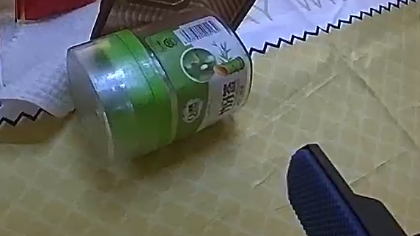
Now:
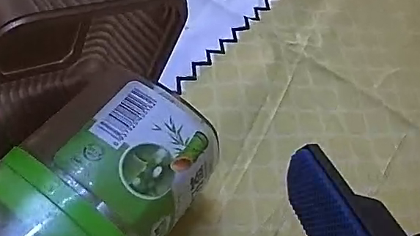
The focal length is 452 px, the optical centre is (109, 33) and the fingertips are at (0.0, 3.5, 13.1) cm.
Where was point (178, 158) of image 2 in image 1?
[220, 65]
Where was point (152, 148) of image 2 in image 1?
[206, 53]
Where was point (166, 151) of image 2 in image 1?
[214, 58]
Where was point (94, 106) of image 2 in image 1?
[181, 22]
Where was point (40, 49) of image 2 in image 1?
out of view
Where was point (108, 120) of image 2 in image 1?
[186, 30]
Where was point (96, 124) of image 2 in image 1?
[178, 29]
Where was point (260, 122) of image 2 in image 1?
[297, 96]
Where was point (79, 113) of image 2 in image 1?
[170, 23]
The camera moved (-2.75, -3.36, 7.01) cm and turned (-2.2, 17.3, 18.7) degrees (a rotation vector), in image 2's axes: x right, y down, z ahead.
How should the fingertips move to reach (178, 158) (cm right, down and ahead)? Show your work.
Same point in image 1: (220, 65)
Lens distortion: small
Corrected for the turn = (220, 65) rotated by (2.2, -17.3, -18.7) degrees = (85, 33)
Disparity in y = 33 - 158 = -125 px
Pixels from centre = 33 - 33 = 0 px
Depth = (focal length * move down - pixels from centre * move ahead) / disparity = (452 * (-3.36) - 0 * 7.01) / (-125) = (-1518.72 - 0) / (-125) = -1518.72 / (-125) = 12.1 cm
Right of the camera = (x - centre x) * depth / focal length = (178 - 109) * 12.1 / 452 = 1.8 cm
Down from the camera = (y - centre y) * depth / focal length = (158 - 33) * 12.1 / 452 = 3.3 cm
From the fingertips = (right, down, depth) - fingertips = (1.8, 3.3, 12.1) - (0.0, 3.5, 13.1) = (1.8, -0.2, -1.0) cm
Between the fingers? yes
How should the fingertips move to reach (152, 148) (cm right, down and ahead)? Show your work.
Same point in image 1: (206, 53)
Lens distortion: small
Corrected for the turn = (206, 53) rotated by (2.2, -17.3, -18.7) degrees = (69, 26)
Disparity in y = 26 - 148 = -122 px
Pixels from centre = 26 - 33 = -7 px
Depth = (focal length * move down - pixels from centre * move ahead) / disparity = (452 * (-3.36) - (-7) * 7.01) / (-122) = (-1518.72 - (-49.07)) / (-122) = -1469.65 / (-122) = 12.0 cm
Right of the camera = (x - centre x) * depth / focal length = (152 - 109) * 12.0 / 452 = 1.1 cm
Down from the camera = (y - centre y) * depth / focal length = (148 - 33) * 12.0 / 452 = 3.1 cm
From the fingertips = (right, down, depth) - fingertips = (1.1, 3.1, 12.0) - (0.0, 3.5, 13.1) = (1.1, -0.4, -1.1) cm
Between the fingers? yes
